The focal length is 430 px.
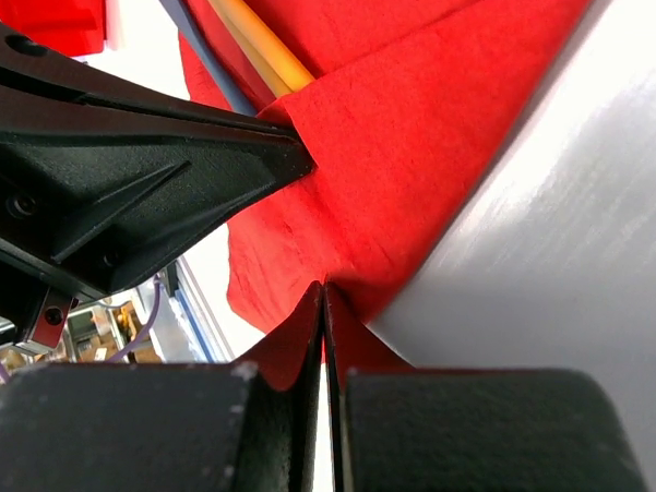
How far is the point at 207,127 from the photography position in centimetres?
12.0

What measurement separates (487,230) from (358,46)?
54 mm

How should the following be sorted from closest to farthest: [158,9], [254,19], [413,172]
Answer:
[413,172]
[254,19]
[158,9]

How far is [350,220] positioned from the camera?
0.12 meters

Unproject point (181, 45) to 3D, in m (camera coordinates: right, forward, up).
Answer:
(-0.070, 0.201, 0.096)

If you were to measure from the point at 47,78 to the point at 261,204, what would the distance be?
0.09 meters

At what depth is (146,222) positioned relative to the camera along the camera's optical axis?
13.8 cm

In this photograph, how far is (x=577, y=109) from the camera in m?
0.07

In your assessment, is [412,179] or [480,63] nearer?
[480,63]

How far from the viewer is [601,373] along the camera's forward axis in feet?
0.25

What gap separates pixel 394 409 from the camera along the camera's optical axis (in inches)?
1.22

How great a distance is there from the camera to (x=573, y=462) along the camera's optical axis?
0.03 m

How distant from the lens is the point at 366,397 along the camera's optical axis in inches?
1.26

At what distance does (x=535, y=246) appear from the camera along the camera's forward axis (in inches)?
3.16

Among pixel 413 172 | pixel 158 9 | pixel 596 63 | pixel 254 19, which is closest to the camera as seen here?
pixel 596 63

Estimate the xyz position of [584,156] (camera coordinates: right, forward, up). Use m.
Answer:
(0.041, 0.068, 0.014)

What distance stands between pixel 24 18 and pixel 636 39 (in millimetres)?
413

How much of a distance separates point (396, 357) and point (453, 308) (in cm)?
2.9

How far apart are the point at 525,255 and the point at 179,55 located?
0.701 ft

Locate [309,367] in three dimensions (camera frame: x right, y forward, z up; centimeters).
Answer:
(-0.3, 7.7, -2.2)

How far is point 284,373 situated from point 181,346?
0.49 m

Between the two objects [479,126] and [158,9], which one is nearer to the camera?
[479,126]
